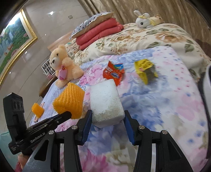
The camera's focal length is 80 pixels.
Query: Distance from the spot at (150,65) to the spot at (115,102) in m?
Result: 0.111 meters
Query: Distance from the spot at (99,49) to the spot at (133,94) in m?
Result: 0.532 meters
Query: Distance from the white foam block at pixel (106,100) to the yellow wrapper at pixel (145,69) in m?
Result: 0.103 meters
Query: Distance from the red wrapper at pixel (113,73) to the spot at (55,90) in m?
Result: 0.421 meters
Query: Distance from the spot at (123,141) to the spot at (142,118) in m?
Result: 0.052 meters
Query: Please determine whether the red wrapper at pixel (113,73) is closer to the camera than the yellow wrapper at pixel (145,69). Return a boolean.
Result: false
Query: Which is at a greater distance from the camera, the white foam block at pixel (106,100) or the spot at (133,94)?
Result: the spot at (133,94)
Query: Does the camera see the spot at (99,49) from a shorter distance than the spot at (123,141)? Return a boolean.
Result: false
